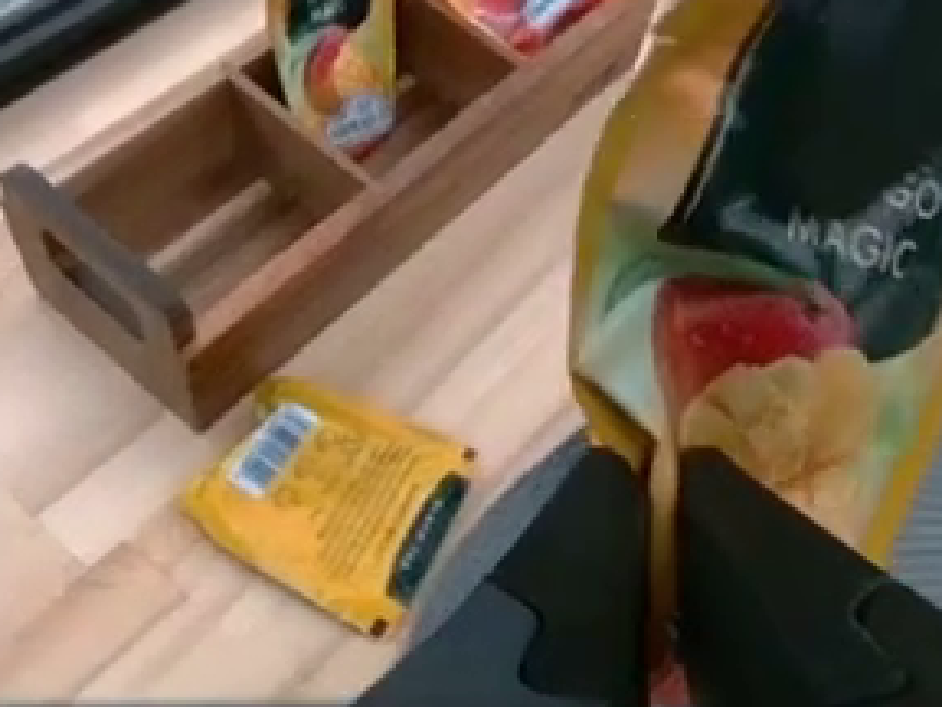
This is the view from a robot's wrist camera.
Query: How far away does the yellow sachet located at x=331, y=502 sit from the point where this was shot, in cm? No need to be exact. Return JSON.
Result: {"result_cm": 32}
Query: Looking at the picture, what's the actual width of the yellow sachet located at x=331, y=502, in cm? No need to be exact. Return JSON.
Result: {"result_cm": 7}
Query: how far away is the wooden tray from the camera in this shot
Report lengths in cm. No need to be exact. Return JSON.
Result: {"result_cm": 36}
